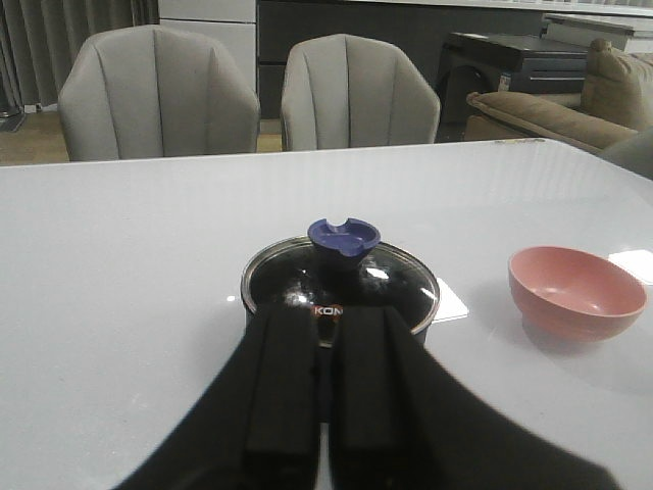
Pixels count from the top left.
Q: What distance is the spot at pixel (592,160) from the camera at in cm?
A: Roughly 104.4 cm.
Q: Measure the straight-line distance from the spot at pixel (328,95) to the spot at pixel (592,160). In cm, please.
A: The distance is about 68.9 cm.
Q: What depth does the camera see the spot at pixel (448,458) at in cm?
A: 6.7 cm or so.
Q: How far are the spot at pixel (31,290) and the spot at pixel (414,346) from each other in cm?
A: approx 55.1 cm
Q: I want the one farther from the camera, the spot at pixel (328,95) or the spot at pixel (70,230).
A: The spot at pixel (328,95) lies farther out.
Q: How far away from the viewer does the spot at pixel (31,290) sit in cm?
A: It's roughly 53.5 cm from the lens.
